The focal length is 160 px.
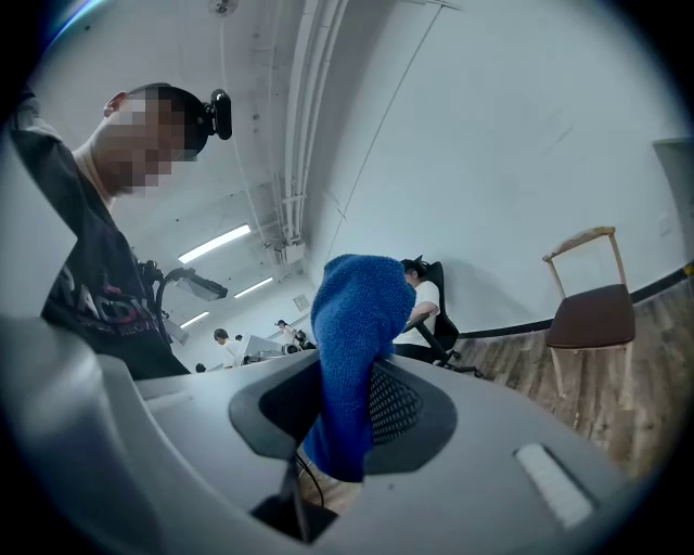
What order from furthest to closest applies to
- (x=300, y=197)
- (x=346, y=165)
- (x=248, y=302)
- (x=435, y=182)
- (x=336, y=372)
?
1. (x=248, y=302)
2. (x=300, y=197)
3. (x=346, y=165)
4. (x=435, y=182)
5. (x=336, y=372)

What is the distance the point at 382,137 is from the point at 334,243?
1831 millimetres

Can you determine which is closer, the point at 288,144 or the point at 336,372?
the point at 336,372

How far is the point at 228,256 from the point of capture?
3.102 meters

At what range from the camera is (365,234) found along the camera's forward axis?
6.641ft

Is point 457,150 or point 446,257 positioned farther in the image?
point 446,257

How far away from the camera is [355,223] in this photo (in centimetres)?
208.3

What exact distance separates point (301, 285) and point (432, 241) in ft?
14.908

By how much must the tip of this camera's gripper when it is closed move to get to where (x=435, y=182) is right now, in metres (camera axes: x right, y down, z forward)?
(0.670, -0.753, 0.944)

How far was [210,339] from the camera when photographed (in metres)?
3.975

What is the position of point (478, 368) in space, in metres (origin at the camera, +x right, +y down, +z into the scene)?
(1.063, 0.752, 1.006)

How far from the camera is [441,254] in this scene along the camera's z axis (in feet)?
4.309

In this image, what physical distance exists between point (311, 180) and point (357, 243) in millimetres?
1269

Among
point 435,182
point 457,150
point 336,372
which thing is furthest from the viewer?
point 435,182

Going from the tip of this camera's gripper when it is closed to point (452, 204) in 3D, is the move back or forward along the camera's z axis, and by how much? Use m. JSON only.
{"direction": "forward", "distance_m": 0.926}

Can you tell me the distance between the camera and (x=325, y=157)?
1835 millimetres

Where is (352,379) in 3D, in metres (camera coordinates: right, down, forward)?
(0.003, 0.060, 0.085)

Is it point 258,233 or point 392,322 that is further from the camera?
point 258,233

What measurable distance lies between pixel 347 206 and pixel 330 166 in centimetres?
57.3

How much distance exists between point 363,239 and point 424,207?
3.171 ft

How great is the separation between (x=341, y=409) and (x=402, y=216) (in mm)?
1607

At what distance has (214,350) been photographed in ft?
12.864

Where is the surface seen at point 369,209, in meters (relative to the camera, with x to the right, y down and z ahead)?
(0.247, -0.742, 1.765)

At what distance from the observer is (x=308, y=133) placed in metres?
1.335

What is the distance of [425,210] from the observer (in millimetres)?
1242

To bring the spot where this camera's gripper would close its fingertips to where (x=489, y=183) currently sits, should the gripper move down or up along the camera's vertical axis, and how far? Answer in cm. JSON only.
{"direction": "up", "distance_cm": 63.3}

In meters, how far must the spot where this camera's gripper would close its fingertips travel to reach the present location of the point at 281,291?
5.346
